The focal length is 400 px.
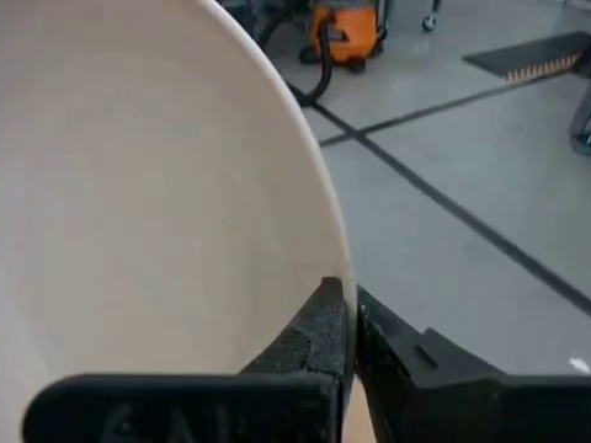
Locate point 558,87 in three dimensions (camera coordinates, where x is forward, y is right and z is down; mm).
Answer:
(2424, 1627, -827)

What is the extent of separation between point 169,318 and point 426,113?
90.07 inches

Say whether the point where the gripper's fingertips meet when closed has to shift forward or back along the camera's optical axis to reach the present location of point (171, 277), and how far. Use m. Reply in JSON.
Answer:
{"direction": "forward", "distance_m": 0.042}

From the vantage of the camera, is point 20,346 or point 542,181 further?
point 542,181

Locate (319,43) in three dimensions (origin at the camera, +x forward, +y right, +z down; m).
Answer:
(2.571, 0.155, -1.149)

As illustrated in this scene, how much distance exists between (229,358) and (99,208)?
0.076 m

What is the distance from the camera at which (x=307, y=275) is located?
0.393ft

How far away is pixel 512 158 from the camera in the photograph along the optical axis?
6.227 ft

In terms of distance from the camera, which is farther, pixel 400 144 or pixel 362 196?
pixel 400 144

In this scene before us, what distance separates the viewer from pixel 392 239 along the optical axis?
59.44 inches

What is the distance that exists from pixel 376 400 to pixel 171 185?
0.101 m

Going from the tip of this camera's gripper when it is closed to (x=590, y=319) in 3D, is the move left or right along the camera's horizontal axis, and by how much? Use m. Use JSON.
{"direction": "right", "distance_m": 0.928}

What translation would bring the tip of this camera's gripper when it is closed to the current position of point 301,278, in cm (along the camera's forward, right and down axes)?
(1.3, -1.1, -0.2)

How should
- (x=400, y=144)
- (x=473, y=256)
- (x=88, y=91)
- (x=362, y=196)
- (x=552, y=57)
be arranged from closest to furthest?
(x=88, y=91) → (x=473, y=256) → (x=362, y=196) → (x=400, y=144) → (x=552, y=57)

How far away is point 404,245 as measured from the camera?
1482 mm

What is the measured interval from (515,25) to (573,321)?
2913 millimetres

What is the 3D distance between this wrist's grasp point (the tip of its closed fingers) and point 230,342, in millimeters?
53

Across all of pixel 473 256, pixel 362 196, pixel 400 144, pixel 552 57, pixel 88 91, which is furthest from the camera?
pixel 552 57

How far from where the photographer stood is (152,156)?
142 mm

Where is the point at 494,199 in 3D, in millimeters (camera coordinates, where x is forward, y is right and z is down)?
(1678, 847, -92)

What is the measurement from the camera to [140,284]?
15.4cm

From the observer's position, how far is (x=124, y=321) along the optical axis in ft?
0.512

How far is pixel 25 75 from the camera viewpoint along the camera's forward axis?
0.465ft

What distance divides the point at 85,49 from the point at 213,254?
81mm

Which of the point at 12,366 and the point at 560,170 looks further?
the point at 560,170

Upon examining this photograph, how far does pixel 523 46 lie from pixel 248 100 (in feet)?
11.478

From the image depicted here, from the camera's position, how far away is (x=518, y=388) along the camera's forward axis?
0.113ft
